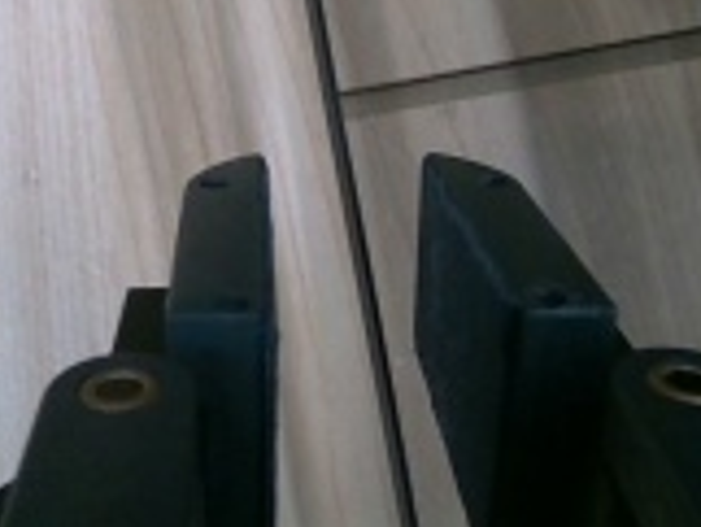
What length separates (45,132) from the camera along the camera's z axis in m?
0.160

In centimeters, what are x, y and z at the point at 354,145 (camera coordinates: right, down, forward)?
(0.1, -2.1, 16.8)

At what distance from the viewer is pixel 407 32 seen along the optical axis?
17.1 centimetres

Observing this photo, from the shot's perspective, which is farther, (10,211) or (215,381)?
(10,211)

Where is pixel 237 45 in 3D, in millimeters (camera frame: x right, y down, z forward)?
(-20, -39, 166)

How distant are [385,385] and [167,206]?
0.049 m

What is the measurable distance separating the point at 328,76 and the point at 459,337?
0.290 feet

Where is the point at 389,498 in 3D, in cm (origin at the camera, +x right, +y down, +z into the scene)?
(0.6, 4.0, 16.7)

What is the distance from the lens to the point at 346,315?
0.167 meters

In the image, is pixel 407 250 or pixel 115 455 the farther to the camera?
pixel 407 250

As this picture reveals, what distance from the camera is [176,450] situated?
0.064 m

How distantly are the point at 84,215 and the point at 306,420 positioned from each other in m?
0.052

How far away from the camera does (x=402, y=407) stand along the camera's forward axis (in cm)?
16.8

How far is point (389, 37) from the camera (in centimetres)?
17.0

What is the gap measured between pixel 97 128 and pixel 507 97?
7.4 centimetres

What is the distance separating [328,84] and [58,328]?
0.063 m

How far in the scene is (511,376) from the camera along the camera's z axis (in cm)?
7.8

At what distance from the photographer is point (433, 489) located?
0.169 meters

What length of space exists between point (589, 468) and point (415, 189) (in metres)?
0.094

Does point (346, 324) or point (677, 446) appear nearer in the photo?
point (677, 446)

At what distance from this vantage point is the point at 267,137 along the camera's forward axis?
0.166m
